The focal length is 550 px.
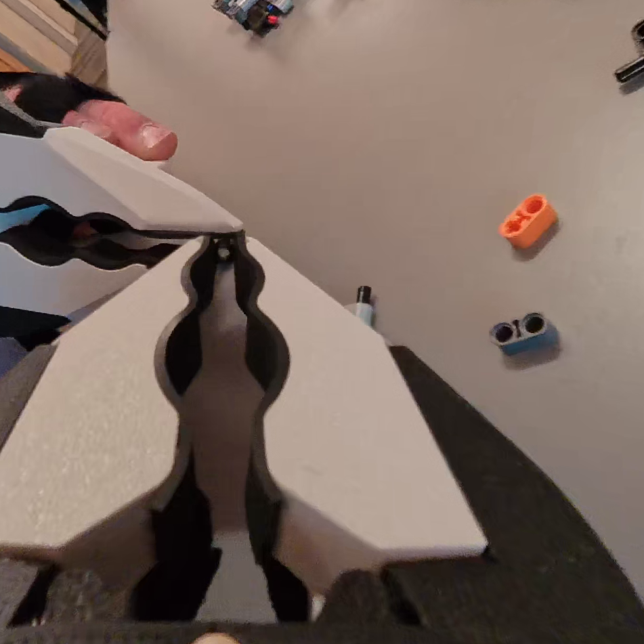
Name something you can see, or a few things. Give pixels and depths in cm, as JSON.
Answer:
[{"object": "grey table", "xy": [636, 456], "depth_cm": 14.2}]

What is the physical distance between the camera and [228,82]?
1.191ft

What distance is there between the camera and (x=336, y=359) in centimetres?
9.4

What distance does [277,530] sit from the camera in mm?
75

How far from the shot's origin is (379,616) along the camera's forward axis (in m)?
0.061

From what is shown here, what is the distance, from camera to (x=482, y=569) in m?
0.068

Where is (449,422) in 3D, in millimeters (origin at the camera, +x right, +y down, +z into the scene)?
(17, 14, 86)

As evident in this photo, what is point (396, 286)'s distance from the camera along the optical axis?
0.204m

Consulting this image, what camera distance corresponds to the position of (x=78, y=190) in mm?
149

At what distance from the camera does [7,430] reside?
0.072 meters
